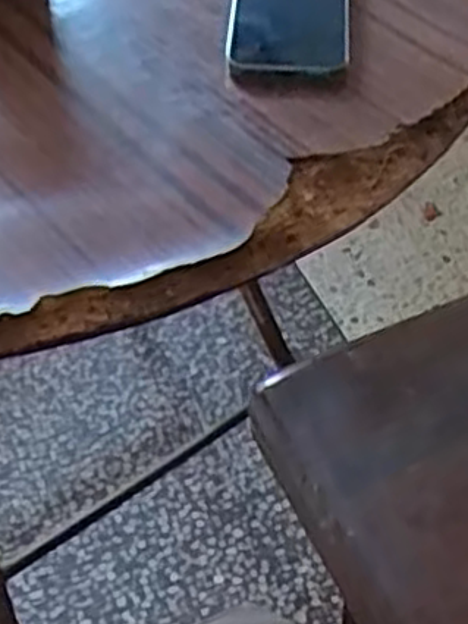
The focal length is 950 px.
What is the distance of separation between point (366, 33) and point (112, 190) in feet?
0.765

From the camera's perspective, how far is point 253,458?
51.77 inches

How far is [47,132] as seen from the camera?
0.574 metres

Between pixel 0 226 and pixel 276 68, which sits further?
pixel 276 68

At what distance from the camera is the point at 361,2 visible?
668 mm

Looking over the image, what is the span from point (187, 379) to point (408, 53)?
33.13 inches

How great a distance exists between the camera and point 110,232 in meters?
0.516

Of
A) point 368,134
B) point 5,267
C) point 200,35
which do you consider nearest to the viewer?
point 5,267

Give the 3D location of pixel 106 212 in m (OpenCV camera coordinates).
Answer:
(-0.069, -0.055, 0.528)

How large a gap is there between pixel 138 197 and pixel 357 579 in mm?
272

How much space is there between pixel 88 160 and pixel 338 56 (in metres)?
0.175

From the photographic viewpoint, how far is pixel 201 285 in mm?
508

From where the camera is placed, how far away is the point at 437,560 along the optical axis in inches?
13.47

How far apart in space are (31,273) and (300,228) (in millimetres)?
147

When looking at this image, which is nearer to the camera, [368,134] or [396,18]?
[368,134]

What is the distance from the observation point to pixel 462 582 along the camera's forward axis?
0.337 m

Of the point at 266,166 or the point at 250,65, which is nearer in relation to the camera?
the point at 266,166

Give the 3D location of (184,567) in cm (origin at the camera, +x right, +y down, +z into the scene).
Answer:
(-6.1, 31.9, 120.1)

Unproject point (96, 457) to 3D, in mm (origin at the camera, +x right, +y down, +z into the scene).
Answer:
(-185, 197, 1312)

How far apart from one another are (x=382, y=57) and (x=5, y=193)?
0.266 meters

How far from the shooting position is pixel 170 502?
4.133 ft

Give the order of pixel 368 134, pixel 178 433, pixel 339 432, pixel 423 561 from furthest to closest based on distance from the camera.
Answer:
pixel 178 433 > pixel 368 134 > pixel 339 432 > pixel 423 561

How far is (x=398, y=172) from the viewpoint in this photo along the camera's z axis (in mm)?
568
